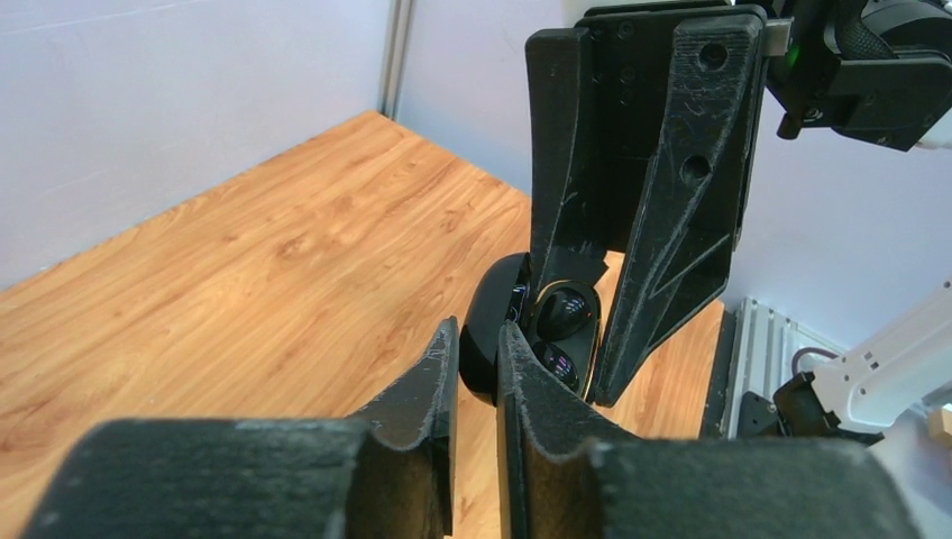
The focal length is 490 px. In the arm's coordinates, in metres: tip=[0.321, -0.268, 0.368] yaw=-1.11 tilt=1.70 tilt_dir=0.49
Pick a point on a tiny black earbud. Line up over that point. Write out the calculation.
Tiny black earbud: at (564, 319)
Spot straight below the gripper: (480, 330)
Gap right in the picture ≈ 0.027 m
Gap up in the picture ≈ 0.007 m
Picture right, in the arm's axes = (cos(yaw), sin(yaw)) = (cos(-1.11), sin(-1.11)) = (0.445, -0.896)
Picture up, in the arm's axes = (-sin(yaw), cos(yaw)) = (0.896, 0.445)
Move = gap right × picture right + gap up × picture up = 0.027 × (0.445, -0.896) + 0.007 × (0.896, 0.445) = (0.018, -0.021) m
Target = tip + move = (0.321, -0.268) + (0.018, -0.021) = (0.339, -0.289) m
Distance to move = √(0.018² + (-0.021)²) = 0.028 m
Lined up already (within 0.02 m)? 0.028 ≥ 0.02, so no
